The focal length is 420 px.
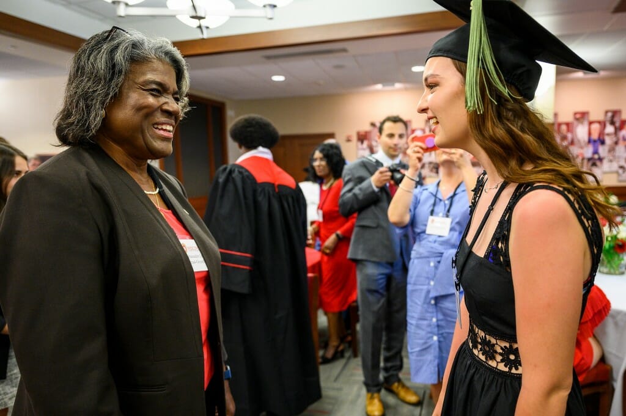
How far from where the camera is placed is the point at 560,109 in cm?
761

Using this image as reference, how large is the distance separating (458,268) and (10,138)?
7.85 m

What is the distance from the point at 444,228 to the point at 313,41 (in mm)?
2793

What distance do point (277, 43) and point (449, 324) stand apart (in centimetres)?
326

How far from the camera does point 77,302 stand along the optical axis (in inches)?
31.2

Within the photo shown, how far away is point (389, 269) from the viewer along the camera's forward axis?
242 cm

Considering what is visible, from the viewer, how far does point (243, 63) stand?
5.00 meters

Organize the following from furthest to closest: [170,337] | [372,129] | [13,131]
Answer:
[372,129] > [13,131] > [170,337]

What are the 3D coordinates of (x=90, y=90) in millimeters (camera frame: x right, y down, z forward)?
(-498, -264, 931)

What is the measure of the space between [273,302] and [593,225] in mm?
1721

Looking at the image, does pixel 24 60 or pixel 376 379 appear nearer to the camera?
pixel 376 379

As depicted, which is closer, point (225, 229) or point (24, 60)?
point (225, 229)

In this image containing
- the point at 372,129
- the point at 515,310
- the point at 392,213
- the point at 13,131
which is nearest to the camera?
the point at 515,310

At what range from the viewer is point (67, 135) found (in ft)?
3.08

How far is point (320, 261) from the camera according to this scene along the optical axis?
3.30 m

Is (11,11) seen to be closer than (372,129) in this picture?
Yes

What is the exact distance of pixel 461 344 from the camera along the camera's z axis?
1064 mm

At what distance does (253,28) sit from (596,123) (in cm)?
654

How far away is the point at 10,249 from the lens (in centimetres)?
79

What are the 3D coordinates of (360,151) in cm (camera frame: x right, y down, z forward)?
(100, -119, 870)

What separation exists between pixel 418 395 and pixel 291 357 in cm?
91

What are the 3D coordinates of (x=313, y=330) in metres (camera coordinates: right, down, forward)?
(0.00, 0.81, 2.75)

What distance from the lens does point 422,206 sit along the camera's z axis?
211 centimetres
